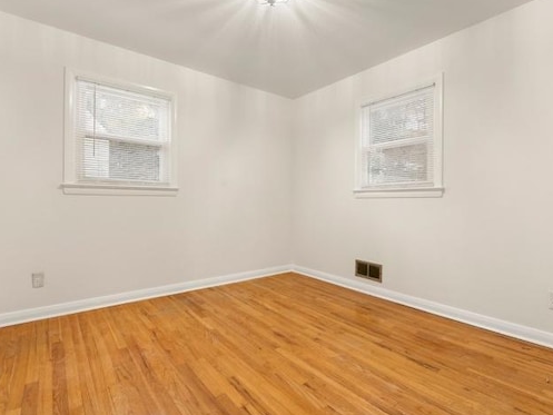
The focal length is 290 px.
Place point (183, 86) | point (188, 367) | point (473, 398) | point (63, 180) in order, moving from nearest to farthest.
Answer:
point (473, 398) → point (188, 367) → point (63, 180) → point (183, 86)

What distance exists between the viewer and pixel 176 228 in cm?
335

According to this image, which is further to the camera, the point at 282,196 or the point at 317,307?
the point at 282,196

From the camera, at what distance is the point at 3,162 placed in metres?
2.49

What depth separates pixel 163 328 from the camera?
2.39 metres

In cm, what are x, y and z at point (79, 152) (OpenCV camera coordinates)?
(-180, -51, 279)

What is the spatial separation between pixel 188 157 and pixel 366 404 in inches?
114

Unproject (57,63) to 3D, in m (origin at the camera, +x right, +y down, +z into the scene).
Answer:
(-1.92, -1.27, 2.67)

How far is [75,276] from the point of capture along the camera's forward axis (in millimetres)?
2766

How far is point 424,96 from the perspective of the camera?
9.22 ft

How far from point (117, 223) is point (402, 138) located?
3016 millimetres

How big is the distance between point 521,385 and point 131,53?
407 cm

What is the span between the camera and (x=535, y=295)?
208cm

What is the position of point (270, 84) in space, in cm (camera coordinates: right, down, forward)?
(-6, -162, 382)

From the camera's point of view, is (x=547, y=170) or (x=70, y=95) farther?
(x=70, y=95)

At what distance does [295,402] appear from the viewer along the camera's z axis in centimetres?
148

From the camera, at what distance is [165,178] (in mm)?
3307

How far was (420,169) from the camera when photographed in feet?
9.38

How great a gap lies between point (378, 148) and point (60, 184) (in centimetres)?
313

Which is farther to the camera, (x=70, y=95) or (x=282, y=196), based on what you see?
(x=282, y=196)

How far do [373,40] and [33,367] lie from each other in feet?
11.7

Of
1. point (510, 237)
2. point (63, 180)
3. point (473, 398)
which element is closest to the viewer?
point (473, 398)

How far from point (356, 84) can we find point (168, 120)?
221cm
